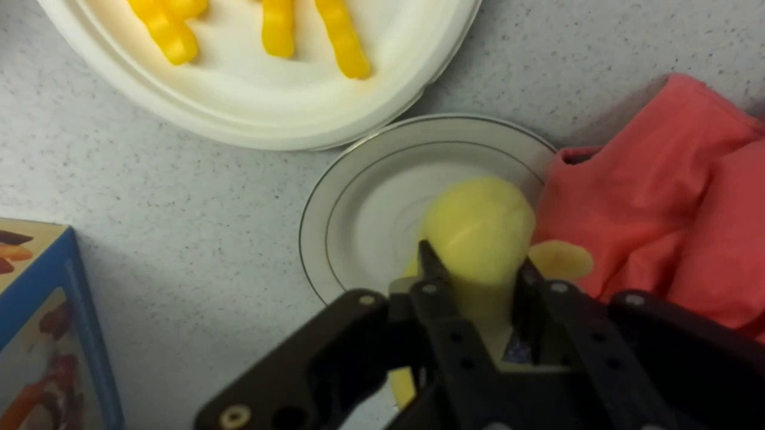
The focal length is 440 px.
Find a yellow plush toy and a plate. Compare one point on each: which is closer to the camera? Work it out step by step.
Yellow plush toy: pixel (481, 217), depth ~ 14.6 cm
Plate: pixel (370, 227), depth ~ 24.3 cm
Compare the depths: 14.6 < 24.3
Answer: yellow plush toy
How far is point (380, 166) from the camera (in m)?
0.22
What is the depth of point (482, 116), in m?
0.20
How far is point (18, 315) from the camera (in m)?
0.22
